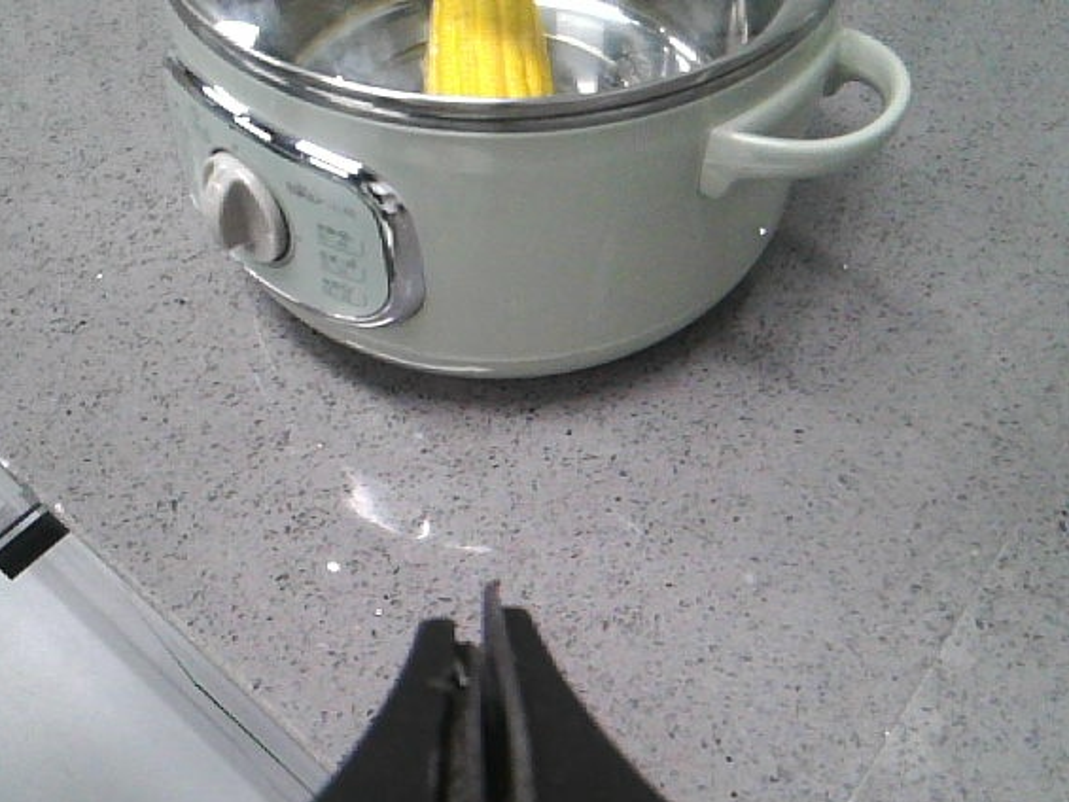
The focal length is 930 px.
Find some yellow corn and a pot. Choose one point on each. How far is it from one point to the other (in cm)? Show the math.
Yellow corn: pixel (485, 48), depth ≈ 35.1 cm
Pot: pixel (523, 246), depth ≈ 29.4 cm
Offset across the image ≈ 8.6 cm
Depth offset = 35.1 - 29.4 = 5.7 cm
Distance = √(offset across the image² + depth offset²) = √(8.6² + 5.7²) = 10.3 cm
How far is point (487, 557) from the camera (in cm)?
33.5
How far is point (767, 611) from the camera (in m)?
0.321
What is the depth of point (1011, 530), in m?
0.335
